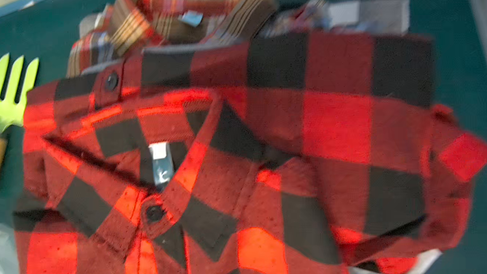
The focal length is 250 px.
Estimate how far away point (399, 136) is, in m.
0.160
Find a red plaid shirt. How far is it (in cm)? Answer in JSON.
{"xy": [326, 172], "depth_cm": 16.4}
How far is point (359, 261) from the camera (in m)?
0.158
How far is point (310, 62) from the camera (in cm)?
17.0
